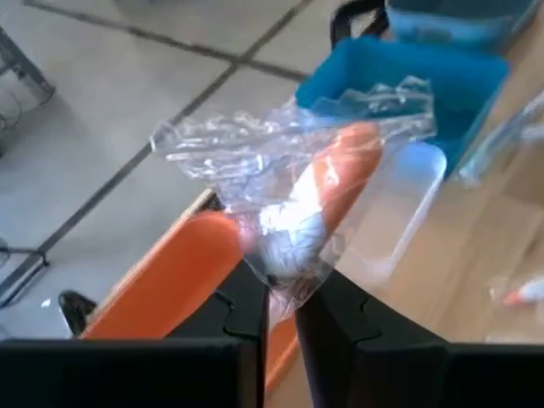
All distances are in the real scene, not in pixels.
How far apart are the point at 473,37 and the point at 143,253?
1386 mm

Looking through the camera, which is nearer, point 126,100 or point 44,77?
point 126,100

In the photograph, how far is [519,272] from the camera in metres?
0.329

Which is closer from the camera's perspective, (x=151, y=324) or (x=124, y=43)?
(x=151, y=324)

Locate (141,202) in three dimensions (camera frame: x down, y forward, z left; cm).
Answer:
(-0.9, 169.7, 62.1)

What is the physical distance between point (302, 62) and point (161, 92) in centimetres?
88.2

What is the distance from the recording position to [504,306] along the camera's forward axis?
315 mm

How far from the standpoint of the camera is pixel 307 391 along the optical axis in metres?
0.308

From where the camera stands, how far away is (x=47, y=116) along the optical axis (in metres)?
2.433

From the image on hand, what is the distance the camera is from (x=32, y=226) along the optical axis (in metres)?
1.798

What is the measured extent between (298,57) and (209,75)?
0.552 metres

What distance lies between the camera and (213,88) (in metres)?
2.142

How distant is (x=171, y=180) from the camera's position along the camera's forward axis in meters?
1.741

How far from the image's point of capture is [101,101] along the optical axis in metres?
2.373

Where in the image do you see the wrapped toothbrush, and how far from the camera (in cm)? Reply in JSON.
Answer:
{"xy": [280, 266], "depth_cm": 7.5}

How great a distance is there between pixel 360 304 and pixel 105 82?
2.858 meters

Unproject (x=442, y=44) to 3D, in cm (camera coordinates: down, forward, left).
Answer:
(-18.7, 44.5, -19.9)
